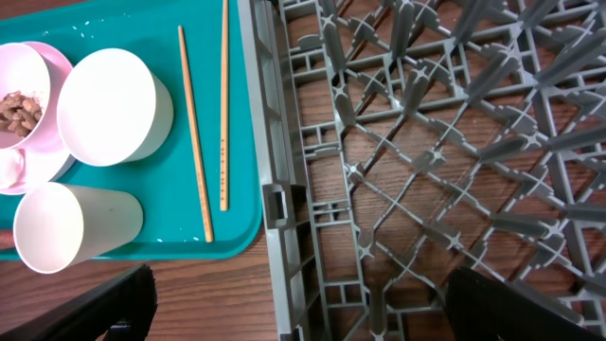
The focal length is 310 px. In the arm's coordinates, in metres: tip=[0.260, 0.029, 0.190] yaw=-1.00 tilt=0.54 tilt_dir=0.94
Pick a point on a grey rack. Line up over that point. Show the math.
Grey rack: pixel (276, 126)
Going straight down, the gripper lands at: (345, 223)
Error right in the image: about -0.047 m
Error up in the image: about 0.077 m
Image right, in the arm's axes = (cos(yaw), sin(yaw)) = (cos(-1.00), sin(-1.00)) = (0.540, -0.841)
Image up, in the arm's axes = (-sin(yaw), cos(yaw)) = (0.841, 0.540)
Move = error right * image right + error up * image up = -0.047 * (0.540, -0.841) + 0.077 * (0.841, 0.540) = (0.039, 0.081) m
Goal = tip + move = (0.260, 0.029) + (0.039, 0.081) = (0.299, 0.110) m
Length of the move = sqrt(0.039^2 + 0.081^2) = 0.090 m
Lined up before the move (within 0.02 m)? 0.090 >= 0.02, so no
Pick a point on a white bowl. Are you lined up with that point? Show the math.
White bowl: pixel (115, 108)
Going straight down, the gripper lands at: (345, 223)
Error right in the image: about -0.256 m
Error up in the image: about 0.121 m
Image right, in the arm's axes = (cos(yaw), sin(yaw)) = (cos(-1.00), sin(-1.00)) = (0.540, -0.841)
Image up, in the arm's axes = (-sin(yaw), cos(yaw)) = (0.841, 0.540)
Move = error right * image right + error up * image up = -0.256 * (0.540, -0.841) + 0.121 * (0.841, 0.540) = (-0.036, 0.281) m
Goal = tip + move = (0.260, 0.029) + (-0.036, 0.281) = (0.224, 0.310) m
Length of the move = sqrt((-0.036)^2 + 0.281^2) = 0.283 m
Lined up (within 0.02 m)? 0.283 >= 0.02, so no
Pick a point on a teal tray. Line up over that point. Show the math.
Teal tray: pixel (133, 25)
Going straight down, the gripper lands at: (345, 223)
Error right in the image: about -0.252 m
Error up in the image: about 0.226 m
Image right, in the arm's axes = (cos(yaw), sin(yaw)) = (cos(-1.00), sin(-1.00)) = (0.540, -0.841)
Image up, in the arm's axes = (-sin(yaw), cos(yaw)) = (0.841, 0.540)
Move = error right * image right + error up * image up = -0.252 * (0.540, -0.841) + 0.226 * (0.841, 0.540) = (0.054, 0.334) m
Goal = tip + move = (0.260, 0.029) + (0.054, 0.334) = (0.314, 0.363) m
Length of the move = sqrt(0.054^2 + 0.334^2) = 0.338 m
Lined up before the move (within 0.02 m)? 0.338 >= 0.02, so no
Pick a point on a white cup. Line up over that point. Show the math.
White cup: pixel (77, 221)
Going straight down, the gripper lands at: (345, 223)
Error right in the image: about -0.218 m
Error up in the image: about 0.002 m
Image right, in the arm's axes = (cos(yaw), sin(yaw)) = (cos(-1.00), sin(-1.00)) = (0.540, -0.841)
Image up, in the arm's axes = (-sin(yaw), cos(yaw)) = (0.841, 0.540)
Move = error right * image right + error up * image up = -0.218 * (0.540, -0.841) + 0.002 * (0.841, 0.540) = (-0.116, 0.184) m
Goal = tip + move = (0.260, 0.029) + (-0.116, 0.184) = (0.144, 0.213) m
Length of the move = sqrt((-0.116)^2 + 0.184^2) = 0.218 m
Lined up before the move (within 0.02 m)? 0.218 >= 0.02, so no
